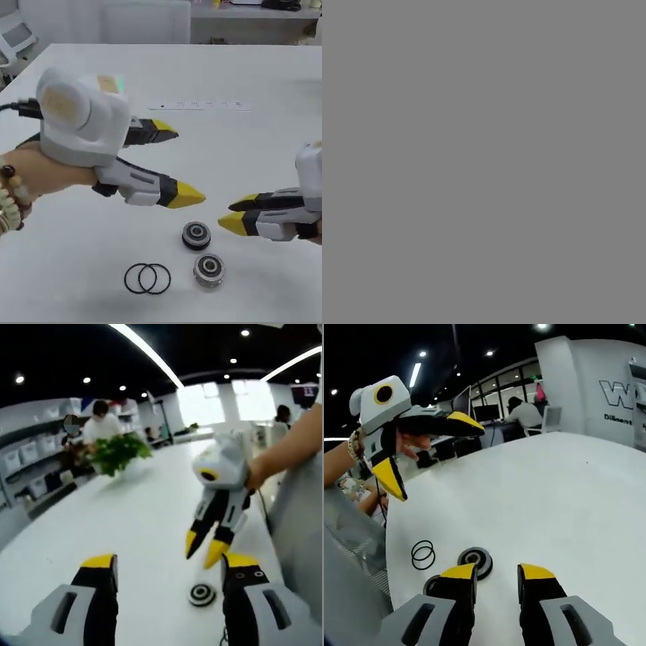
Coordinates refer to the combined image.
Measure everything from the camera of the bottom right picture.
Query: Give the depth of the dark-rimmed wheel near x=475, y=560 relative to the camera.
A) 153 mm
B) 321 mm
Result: A
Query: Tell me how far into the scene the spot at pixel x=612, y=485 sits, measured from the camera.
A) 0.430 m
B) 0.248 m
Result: B
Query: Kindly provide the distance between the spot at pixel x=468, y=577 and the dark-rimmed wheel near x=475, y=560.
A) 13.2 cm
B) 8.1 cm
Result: B
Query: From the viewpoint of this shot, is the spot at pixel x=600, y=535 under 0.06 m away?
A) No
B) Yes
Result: A
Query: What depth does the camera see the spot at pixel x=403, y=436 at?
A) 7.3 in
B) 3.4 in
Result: A
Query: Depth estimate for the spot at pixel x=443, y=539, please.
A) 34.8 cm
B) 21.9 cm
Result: B
